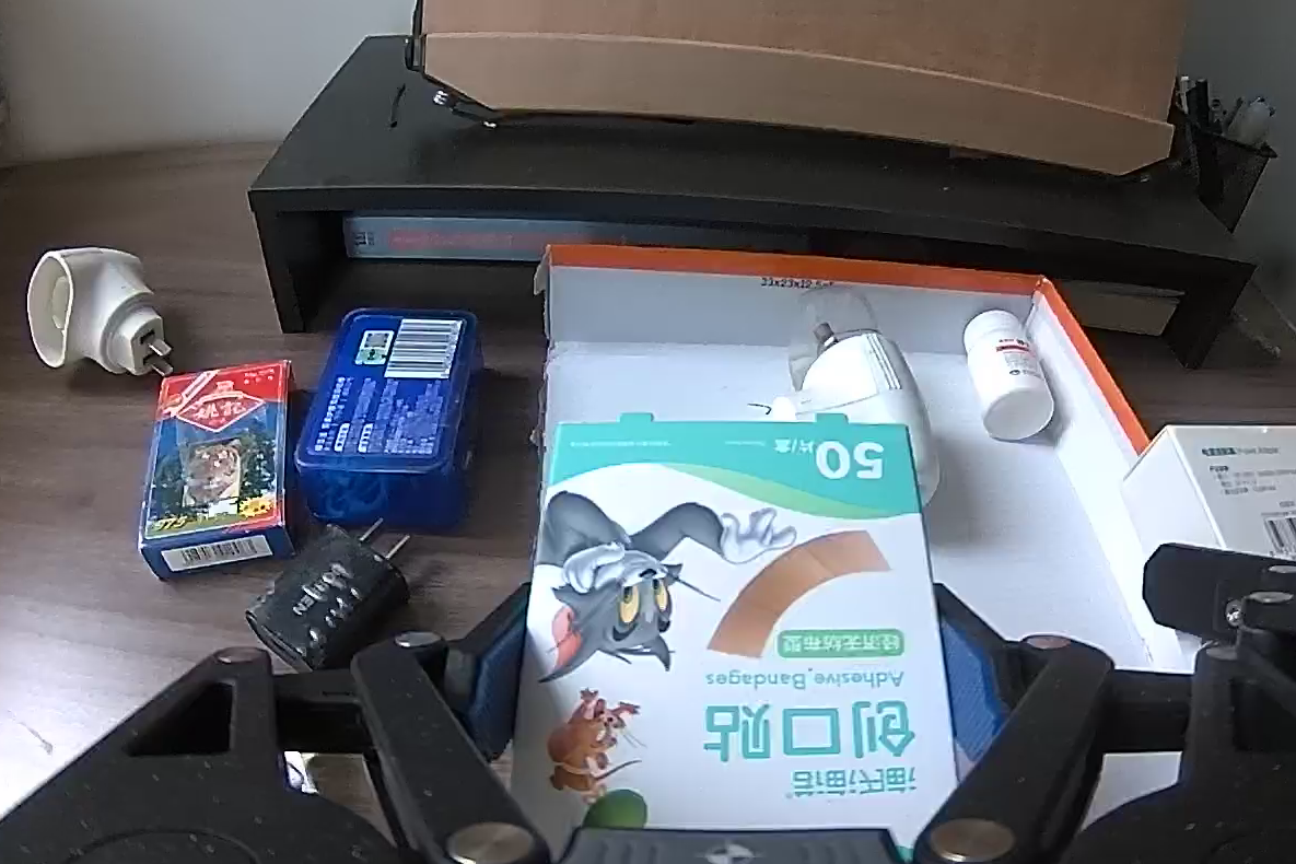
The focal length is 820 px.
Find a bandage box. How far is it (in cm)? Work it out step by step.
Position in the image: (739, 620)
Edge pixels: (528, 635), (936, 628)
Apparent size = √((936 − 528)² + (635 − 628)²) = 408 px
Real size ≈ 6.5 cm
Distance = focal length × real size / apparent size = 820 × 6.5 / 408 = 13.1 cm
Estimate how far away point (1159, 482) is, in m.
0.171
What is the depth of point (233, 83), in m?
0.441
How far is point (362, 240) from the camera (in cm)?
37.3
